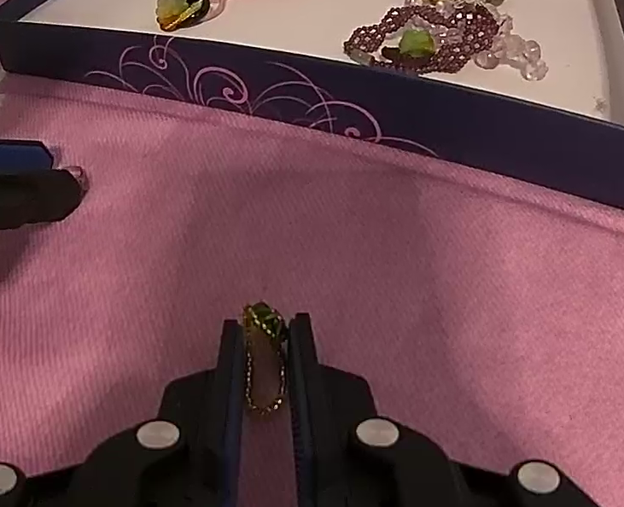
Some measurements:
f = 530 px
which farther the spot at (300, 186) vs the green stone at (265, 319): The spot at (300, 186)
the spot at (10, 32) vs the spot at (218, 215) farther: The spot at (10, 32)
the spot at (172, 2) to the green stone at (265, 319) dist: 0.178 m
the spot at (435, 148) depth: 0.169 m
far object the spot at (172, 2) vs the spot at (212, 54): The spot at (172, 2)
